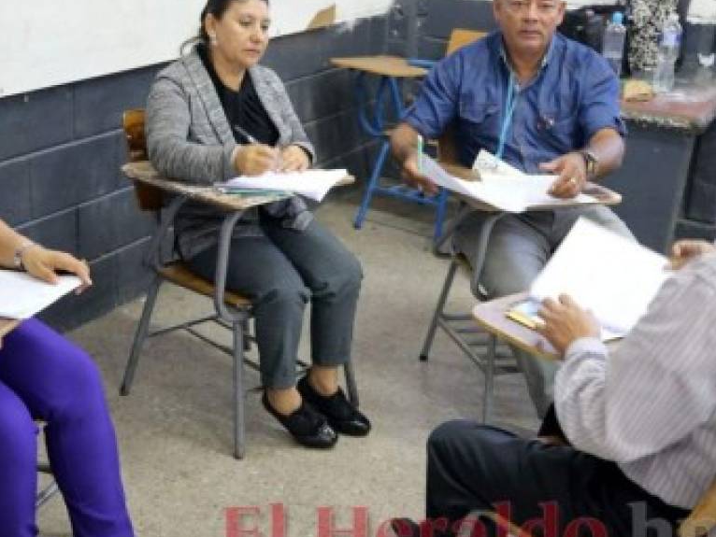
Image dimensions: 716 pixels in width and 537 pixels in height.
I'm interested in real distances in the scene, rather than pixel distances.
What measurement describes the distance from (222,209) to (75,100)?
73 centimetres

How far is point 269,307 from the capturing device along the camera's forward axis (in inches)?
95.3

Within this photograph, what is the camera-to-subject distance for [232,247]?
2488 millimetres

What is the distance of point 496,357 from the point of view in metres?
3.00

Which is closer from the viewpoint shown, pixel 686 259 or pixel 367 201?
pixel 686 259

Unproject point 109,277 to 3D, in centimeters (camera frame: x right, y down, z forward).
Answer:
(-81, 3, 319)

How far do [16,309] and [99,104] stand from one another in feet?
4.68

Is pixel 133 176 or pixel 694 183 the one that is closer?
pixel 133 176

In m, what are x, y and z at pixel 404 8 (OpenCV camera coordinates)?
(0.22, -1.22, 4.66)

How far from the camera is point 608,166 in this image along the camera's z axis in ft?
8.94

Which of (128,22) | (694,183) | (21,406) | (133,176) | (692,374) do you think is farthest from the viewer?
(694,183)

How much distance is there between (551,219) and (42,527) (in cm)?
154

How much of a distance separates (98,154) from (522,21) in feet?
4.33

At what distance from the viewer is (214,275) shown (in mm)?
2460

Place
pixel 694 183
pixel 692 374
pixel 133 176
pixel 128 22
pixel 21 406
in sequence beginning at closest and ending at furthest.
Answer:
pixel 692 374 < pixel 21 406 < pixel 133 176 < pixel 128 22 < pixel 694 183

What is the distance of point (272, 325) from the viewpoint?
96.0 inches

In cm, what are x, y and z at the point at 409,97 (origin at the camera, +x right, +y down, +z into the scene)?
(23, -77, 449)

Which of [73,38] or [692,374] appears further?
[73,38]

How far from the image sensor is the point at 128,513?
2114 millimetres

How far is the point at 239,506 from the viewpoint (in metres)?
2.29

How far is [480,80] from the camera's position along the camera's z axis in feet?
9.28

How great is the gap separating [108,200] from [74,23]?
60cm

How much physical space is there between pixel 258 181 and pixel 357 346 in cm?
96
